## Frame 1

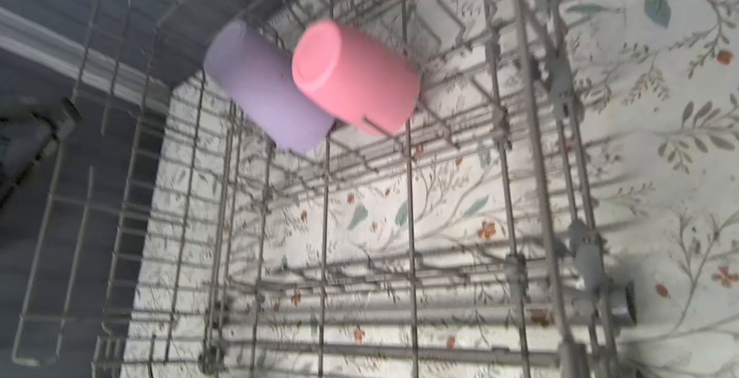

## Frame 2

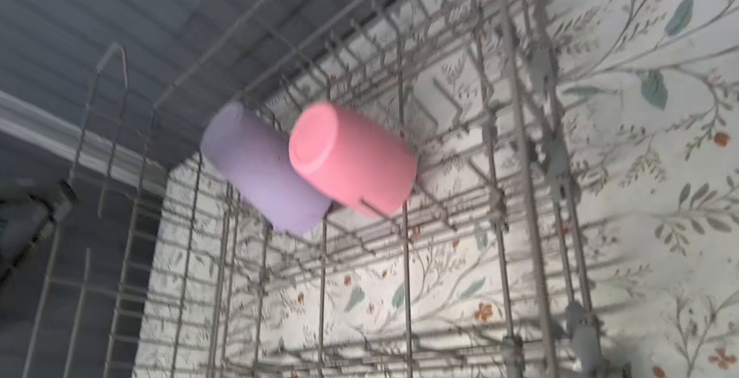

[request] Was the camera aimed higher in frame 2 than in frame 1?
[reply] yes
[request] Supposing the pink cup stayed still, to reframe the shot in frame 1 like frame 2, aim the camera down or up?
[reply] up
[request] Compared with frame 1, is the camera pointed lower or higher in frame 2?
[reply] higher
